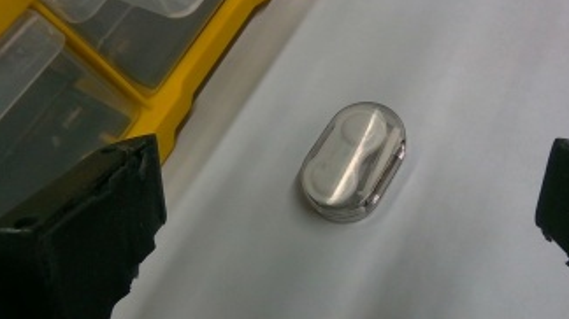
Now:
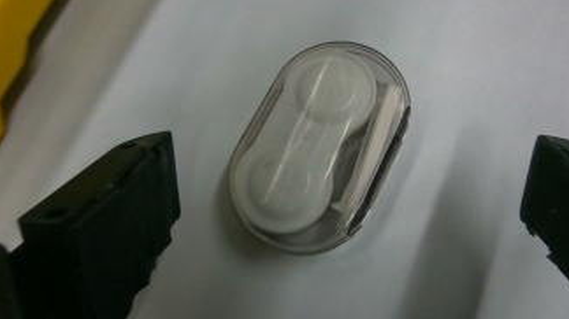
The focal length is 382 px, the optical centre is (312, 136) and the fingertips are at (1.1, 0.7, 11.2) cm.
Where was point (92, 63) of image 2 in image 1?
[224, 110]
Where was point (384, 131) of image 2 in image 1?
[389, 151]
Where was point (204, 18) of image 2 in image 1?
[290, 86]
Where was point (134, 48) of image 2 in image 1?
[248, 102]
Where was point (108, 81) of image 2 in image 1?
[232, 121]
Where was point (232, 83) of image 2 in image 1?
[304, 124]
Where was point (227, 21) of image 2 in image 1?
[303, 88]
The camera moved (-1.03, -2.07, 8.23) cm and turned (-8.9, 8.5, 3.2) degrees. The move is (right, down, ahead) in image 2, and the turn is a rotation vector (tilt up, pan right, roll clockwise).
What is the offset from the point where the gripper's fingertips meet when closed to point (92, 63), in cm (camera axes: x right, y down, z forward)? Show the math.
In image 1: (224, 110)
Lens distortion: small
With the camera's turn undone = (224, 110) rotated by (8.9, -8.5, -3.2) degrees = (156, 53)
Disparity in x = 156 - 92 = 64 px
Pixels from centre = 156 - 312 = -156 px
Depth = (focal length × move right - pixels from centre × move ahead) / disparity = (382 × (-1.03) - (-156) × 8.23) / 64 = (-393.46 - (-1283.88)) / 64 = 890.42 / 64 = 13.9 cm
Right of the camera = (x - centre x) × depth / focal length = (92 - 312) × 13.9 / 382 = -8.0 cm
Down from the camera = (y - centre y) × depth / focal length = (63 - 136) × 13.9 / 382 = -2.7 cm
Offset = (right, down, depth) - fingertips = (-8.0, -2.7, 13.9) - (1.1, 0.7, 11.2) = (-9.1, -3.4, 2.7) cm
Between the fingers? no
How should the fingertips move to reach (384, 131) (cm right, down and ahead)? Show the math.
In image 1: (389, 151)
Lens distortion: small
With the camera's turn undone = (389, 151) rotated by (8.9, -8.5, -3.2) degrees = (331, 89)
Disparity in x = 331 - 384 = -53 px
Pixels from centre = 331 - 312 = 19 px
Depth = (focal length × move right - pixels from centre × move ahead) / disparity = (382 × (-1.03) - 19 × 8.23) / (-53) = (-393.46 - 156.37) / (-53) = -549.83 / (-53) = 10.4 cm
Right of the camera = (x - centre x) × depth / focal length = (384 - 312) × 10.4 / 382 = 2.0 cm
Down from the camera = (y - centre y) × depth / focal length = (131 - 136) × 10.4 / 382 = -0.1 cm
Offset = (right, down, depth) - fingertips = (2.0, -0.1, 10.4) - (1.1, 0.7, 11.2) = (0.9, -0.8, -0.8) cm
Between the fingers? maybe
